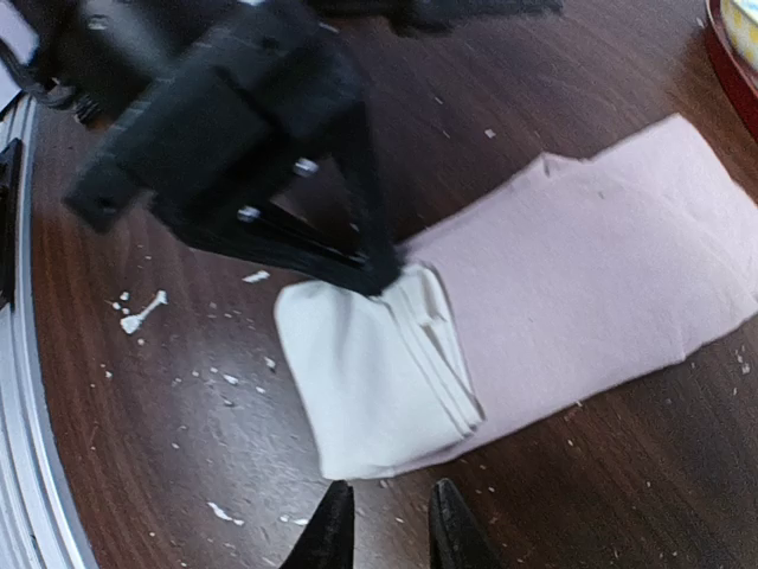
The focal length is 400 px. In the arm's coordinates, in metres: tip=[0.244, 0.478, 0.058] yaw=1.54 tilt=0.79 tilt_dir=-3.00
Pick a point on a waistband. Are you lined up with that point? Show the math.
Waistband: pixel (368, 369)
Where the gripper would land if lowered vertically: (412, 477)
Offset right in the image ≈ -0.015 m
Offset up in the image ≈ 0.042 m
Image right, in the arm's axes = (cos(yaw), sin(yaw)) = (cos(1.54), sin(1.54)) = (0.031, 1.000)
Image up, in the arm's axes = (-sin(yaw), cos(yaw)) = (-1.000, 0.031)
Move = offset right * image right + offset up * image up = -0.015 * (0.031, 1.000) + 0.042 * (-1.000, 0.031) = (-0.042, -0.014) m
New position = tip + move = (0.244, 0.478) + (-0.042, -0.014) = (0.202, 0.464) m
Distance to move = sqrt((-0.042)^2 + (-0.014)^2) = 0.044 m
Lined up (within 0.02 m)? 0.044 >= 0.02, so no
